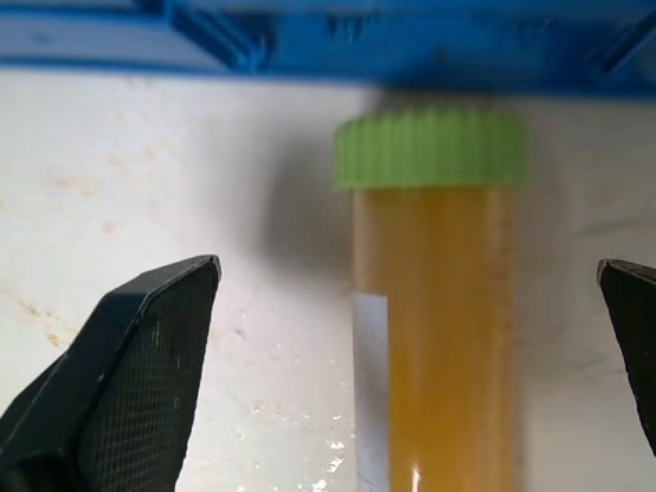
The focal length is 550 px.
How far does the loose yellow test tube at column 431, row 370 lie from the point of view of this shot? No need to be exact.
4 inches
Estimate the distance between the camera and pixel column 482, row 85. No need to be exact.
4 inches
Depth of pixel column 445, row 364 from the viewer? No need to be exact.
4 inches
Find the depth of pixel column 7, row 85. No need to be exact.
5 inches
Find the depth of pixel column 68, row 102. No need to be exact.
5 inches
Tell me if pixel column 546, row 331 is beyond 10 inches from the camera.
nope
how far the loose yellow test tube at column 431, row 370 from pixel column 68, row 102
No need to be exact.
4 inches
